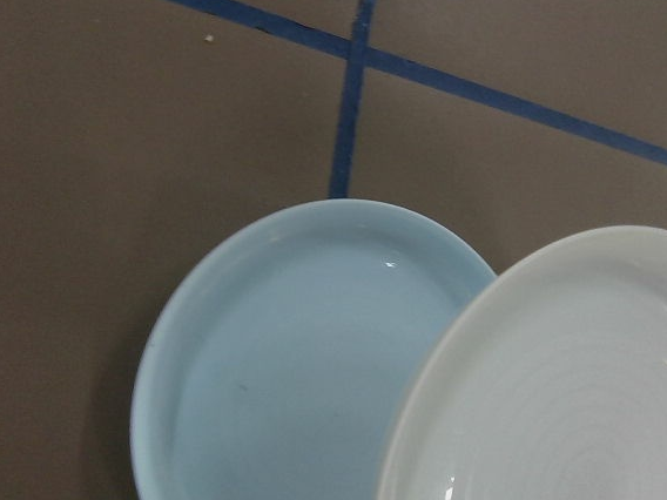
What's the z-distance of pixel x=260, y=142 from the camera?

0.251 m

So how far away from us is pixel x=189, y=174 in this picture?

0.239 m

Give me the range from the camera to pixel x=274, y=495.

0.236 m

